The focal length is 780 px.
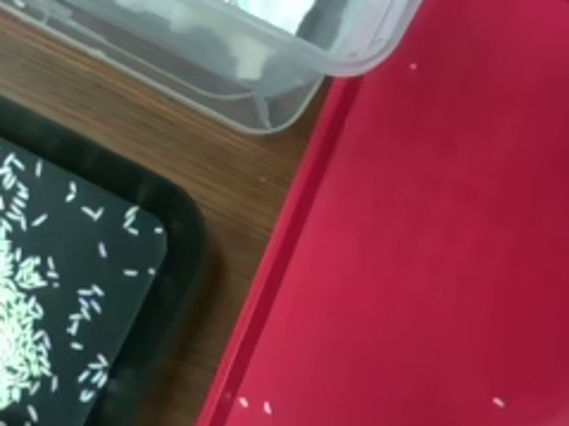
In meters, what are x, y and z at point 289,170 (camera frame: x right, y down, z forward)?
(0.001, -0.018, 0.351)

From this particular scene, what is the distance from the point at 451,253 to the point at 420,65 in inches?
3.40

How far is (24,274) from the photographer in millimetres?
314

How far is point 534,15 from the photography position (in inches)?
15.11

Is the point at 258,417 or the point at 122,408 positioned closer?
the point at 122,408

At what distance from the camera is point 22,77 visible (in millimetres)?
321

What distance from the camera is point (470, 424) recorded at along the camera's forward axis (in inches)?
14.35

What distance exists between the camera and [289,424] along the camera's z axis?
0.34 metres

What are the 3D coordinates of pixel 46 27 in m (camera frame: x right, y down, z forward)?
(-0.101, -0.078, 0.322)

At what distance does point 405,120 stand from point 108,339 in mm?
165

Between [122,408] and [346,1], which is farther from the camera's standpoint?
[346,1]

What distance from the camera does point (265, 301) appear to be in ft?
1.10

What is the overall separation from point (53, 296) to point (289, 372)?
0.357ft

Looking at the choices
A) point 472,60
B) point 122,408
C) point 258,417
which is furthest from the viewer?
point 472,60

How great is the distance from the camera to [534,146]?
0.38 metres

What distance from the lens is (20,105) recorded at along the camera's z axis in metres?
0.30

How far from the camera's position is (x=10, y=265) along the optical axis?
31.3 centimetres

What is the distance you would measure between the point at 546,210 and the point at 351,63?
0.559 ft

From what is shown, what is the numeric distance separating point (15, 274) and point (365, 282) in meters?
0.15

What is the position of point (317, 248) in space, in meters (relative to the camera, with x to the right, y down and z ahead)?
(0.014, 0.016, 0.350)

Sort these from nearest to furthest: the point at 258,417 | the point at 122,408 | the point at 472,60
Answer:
the point at 122,408
the point at 258,417
the point at 472,60

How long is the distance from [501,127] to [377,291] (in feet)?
0.32

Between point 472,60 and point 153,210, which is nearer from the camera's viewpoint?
point 153,210
